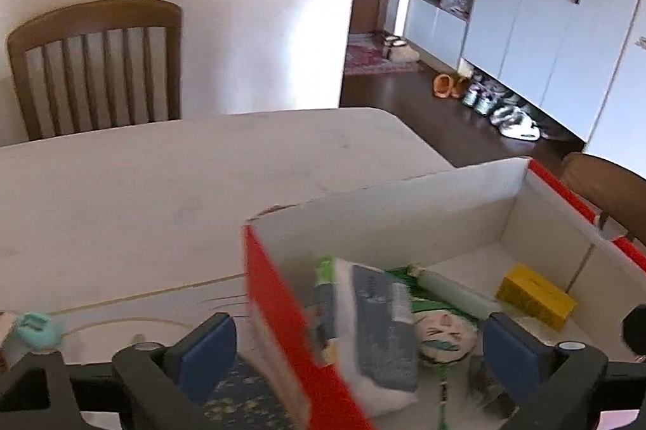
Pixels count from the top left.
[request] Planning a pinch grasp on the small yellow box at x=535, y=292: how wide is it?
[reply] 39 millimeters.
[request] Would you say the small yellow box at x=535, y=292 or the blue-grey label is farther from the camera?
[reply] The small yellow box.
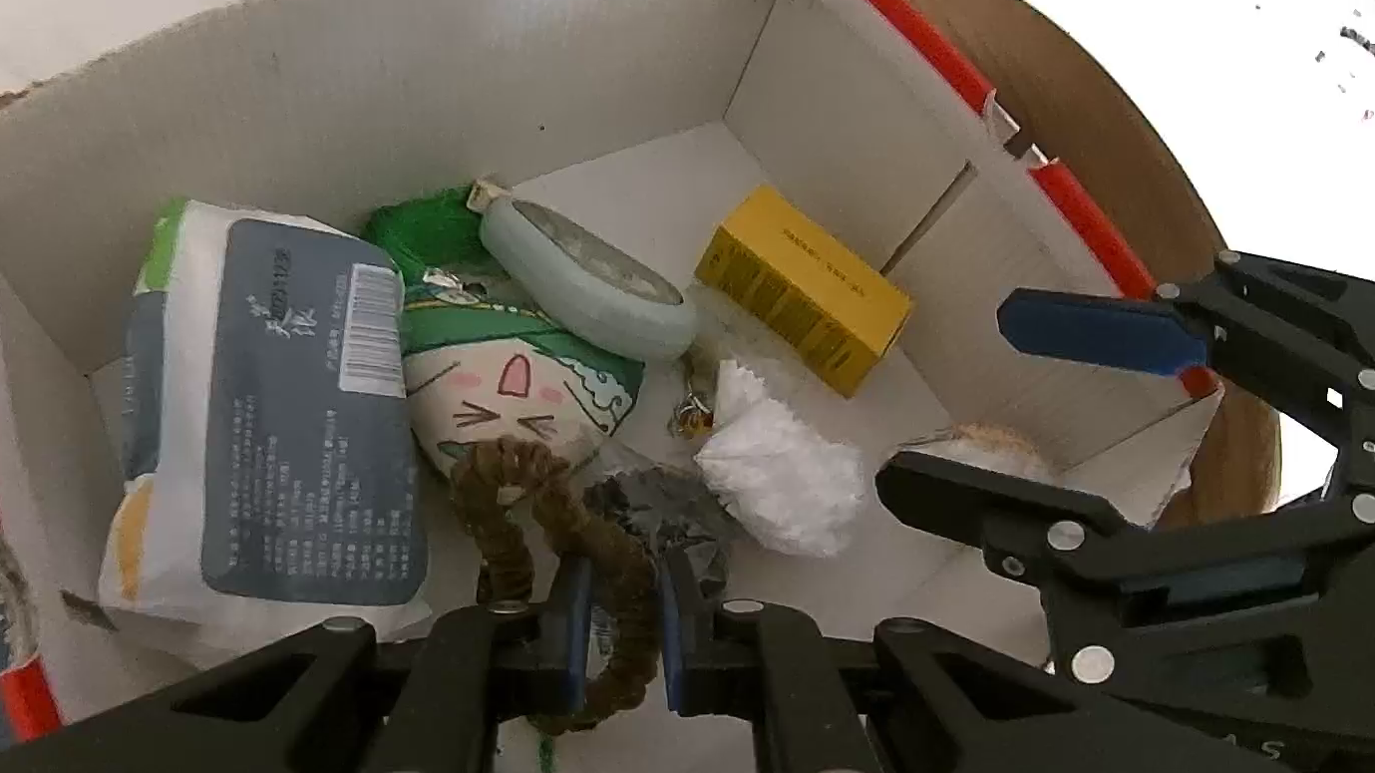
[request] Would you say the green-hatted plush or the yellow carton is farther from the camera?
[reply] The yellow carton.
